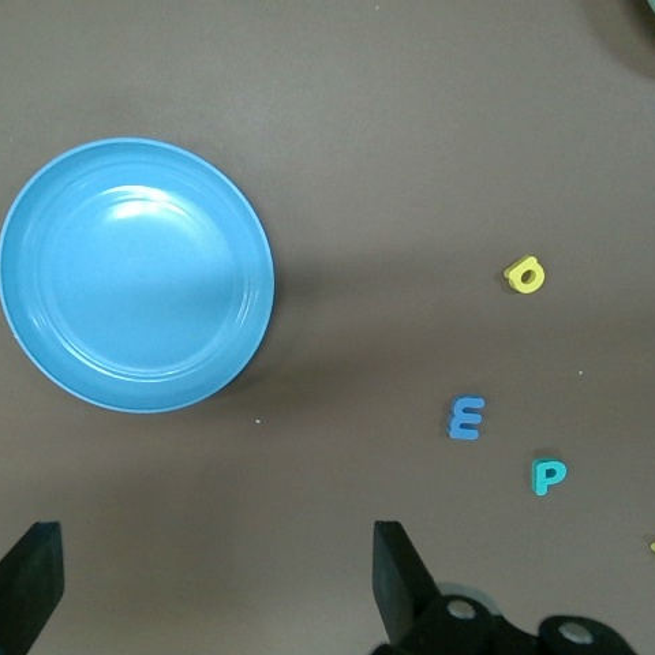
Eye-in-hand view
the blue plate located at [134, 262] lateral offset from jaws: left: 8 centimeters
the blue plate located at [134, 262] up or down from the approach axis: up
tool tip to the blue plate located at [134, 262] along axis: 24 centimeters
